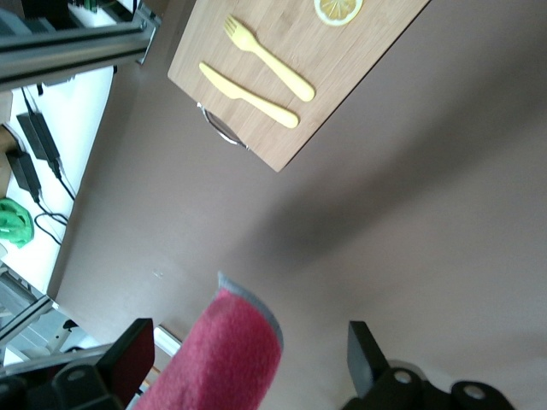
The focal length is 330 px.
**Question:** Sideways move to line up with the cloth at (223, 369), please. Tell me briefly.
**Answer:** 0.8 inches to the left to line up with the cloth at (223, 369).

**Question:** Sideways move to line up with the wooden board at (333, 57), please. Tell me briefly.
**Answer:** 3.5 inches to the right to line up with the wooden board at (333, 57).

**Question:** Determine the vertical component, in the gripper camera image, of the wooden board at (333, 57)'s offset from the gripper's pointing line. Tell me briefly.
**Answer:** Go 8.6 inches up.

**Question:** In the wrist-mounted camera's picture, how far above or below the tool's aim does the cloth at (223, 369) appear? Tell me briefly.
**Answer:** Looks like 1.6 inches down.

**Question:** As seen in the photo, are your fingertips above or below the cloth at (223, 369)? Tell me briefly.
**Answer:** In the photo, the fingertips are above the cloth at (223, 369).

